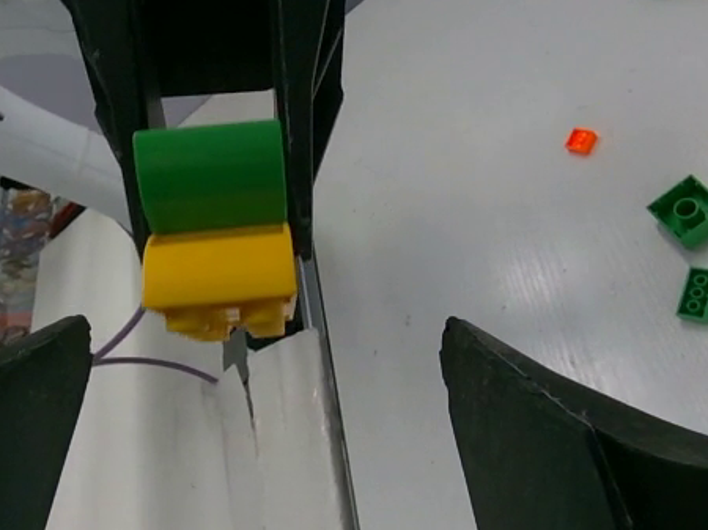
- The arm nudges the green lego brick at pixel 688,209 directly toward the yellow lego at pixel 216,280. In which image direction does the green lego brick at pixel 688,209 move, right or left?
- Left.
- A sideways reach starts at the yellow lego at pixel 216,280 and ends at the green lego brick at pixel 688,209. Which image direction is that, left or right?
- Right.
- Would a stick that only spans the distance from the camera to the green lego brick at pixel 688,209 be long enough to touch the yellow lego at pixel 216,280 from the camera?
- Yes.
